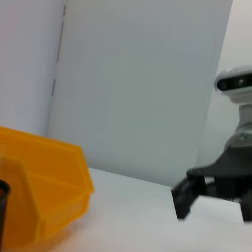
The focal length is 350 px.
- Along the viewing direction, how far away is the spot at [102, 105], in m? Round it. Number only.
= 0.88
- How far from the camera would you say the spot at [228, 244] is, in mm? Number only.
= 564
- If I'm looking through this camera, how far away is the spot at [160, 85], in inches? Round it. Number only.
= 33
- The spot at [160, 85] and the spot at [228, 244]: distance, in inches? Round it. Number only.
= 16
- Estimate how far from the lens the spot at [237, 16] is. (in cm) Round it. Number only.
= 255
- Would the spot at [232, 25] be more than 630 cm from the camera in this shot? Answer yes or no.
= No.
